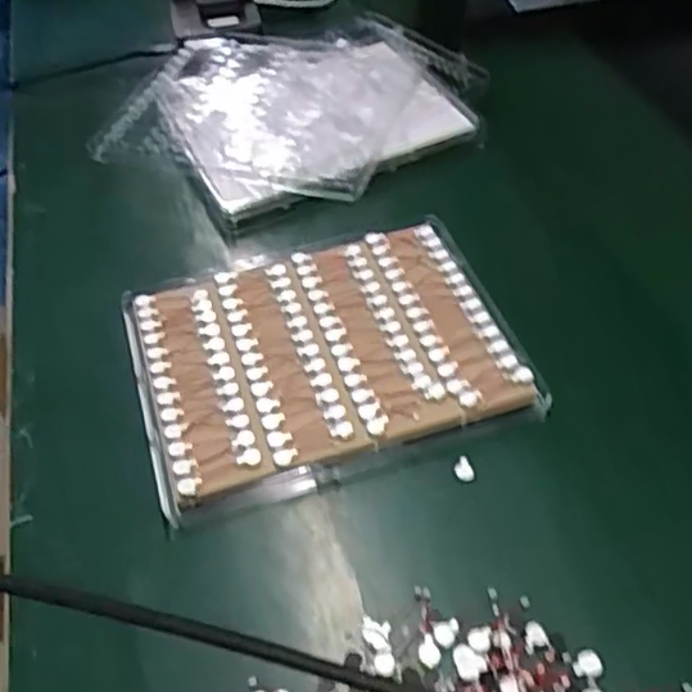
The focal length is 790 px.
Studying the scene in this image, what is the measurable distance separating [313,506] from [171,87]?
0.40 meters

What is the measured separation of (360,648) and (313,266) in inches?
9.34

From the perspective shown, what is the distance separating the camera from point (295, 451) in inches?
16.17

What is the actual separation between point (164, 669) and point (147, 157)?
0.37 meters

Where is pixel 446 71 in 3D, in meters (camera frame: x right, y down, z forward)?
(0.081, -0.221, 0.642)

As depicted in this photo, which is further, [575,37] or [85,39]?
[85,39]

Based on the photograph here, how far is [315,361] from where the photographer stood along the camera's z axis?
17.80 inches

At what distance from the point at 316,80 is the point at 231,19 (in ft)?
0.45

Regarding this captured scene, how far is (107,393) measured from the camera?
473mm

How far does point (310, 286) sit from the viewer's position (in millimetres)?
491

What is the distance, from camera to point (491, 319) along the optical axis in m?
0.47

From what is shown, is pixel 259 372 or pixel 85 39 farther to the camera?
pixel 85 39

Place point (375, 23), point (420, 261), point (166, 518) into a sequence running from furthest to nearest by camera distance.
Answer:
1. point (375, 23)
2. point (420, 261)
3. point (166, 518)

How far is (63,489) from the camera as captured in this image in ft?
1.38

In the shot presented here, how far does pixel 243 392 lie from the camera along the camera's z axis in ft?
1.44

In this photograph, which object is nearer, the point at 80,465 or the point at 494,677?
the point at 494,677

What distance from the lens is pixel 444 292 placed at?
0.48m

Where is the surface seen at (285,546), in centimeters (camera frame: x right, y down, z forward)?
(-3.0, 10.1, 39.9)

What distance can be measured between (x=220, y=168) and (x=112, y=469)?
0.24 meters

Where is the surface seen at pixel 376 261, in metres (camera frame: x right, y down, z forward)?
(0.019, -0.053, 0.503)

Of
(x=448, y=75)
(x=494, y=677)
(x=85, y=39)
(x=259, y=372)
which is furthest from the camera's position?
(x=85, y=39)

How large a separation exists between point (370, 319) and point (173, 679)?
0.22 m

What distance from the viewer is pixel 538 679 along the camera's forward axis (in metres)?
0.34
